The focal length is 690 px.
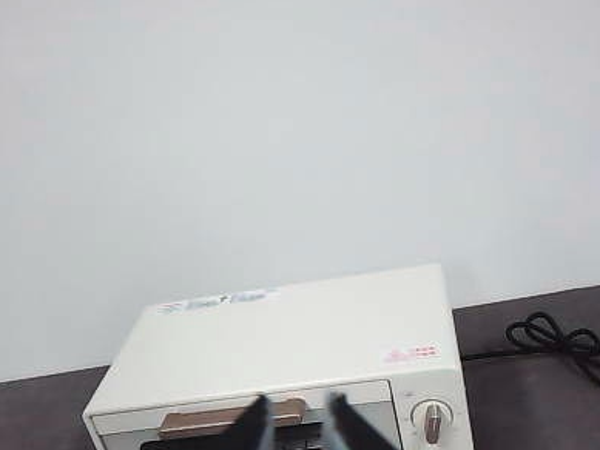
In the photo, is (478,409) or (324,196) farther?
(324,196)

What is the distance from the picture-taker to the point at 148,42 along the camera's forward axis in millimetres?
947

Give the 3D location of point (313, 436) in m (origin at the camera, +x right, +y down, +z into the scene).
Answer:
(0.013, 0.201, 0.644)

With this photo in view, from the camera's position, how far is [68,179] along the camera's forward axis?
1.021 metres

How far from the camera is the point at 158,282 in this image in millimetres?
1079

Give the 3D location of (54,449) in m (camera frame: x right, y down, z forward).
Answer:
(-0.337, 0.309, 0.943)

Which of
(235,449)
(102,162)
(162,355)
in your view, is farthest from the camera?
(102,162)

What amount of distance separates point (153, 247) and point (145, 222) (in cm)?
4.1

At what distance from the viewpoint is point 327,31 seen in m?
0.934

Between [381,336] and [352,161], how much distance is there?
0.387m

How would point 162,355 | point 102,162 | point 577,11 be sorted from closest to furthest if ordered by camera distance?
point 162,355 → point 577,11 → point 102,162

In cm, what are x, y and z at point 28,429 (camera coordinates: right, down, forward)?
(-39.6, 29.9, 100.3)

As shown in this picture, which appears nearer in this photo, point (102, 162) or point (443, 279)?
point (443, 279)

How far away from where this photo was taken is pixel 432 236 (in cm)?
103.2

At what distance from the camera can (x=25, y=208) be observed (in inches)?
41.03

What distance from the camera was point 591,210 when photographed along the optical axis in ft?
3.310

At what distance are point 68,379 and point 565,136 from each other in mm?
838

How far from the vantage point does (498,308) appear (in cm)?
104.5

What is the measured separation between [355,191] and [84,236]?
41.4cm

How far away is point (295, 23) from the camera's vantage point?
3.057 ft

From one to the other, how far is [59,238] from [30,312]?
14.5 cm

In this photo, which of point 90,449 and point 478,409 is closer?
point 478,409

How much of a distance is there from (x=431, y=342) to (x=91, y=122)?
599 mm
